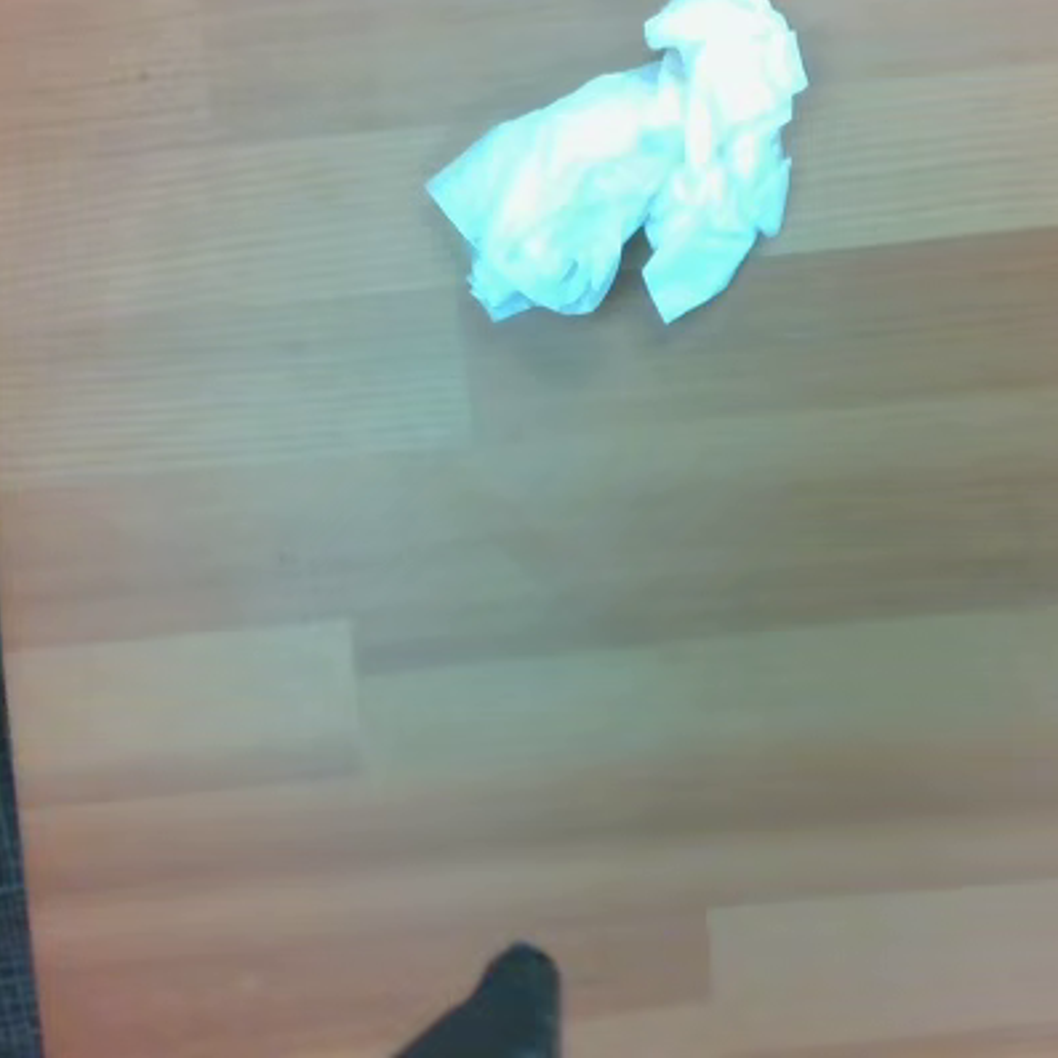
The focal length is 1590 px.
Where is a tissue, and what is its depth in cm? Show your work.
Position in the image: (664, 150)
Edge pixels: (483, 303), (802, 61)
Size in pixels = sqrt((802 - 483)^2 + (303 - 61)^2) = 400 px
Actual size ≈ 10.3 cm
Depth = focal length * actual size / size in pixels = 1590 * 10.3 / 400 = 40.9 cm
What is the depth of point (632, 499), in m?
0.43
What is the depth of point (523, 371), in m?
0.43
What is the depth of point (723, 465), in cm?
42.9
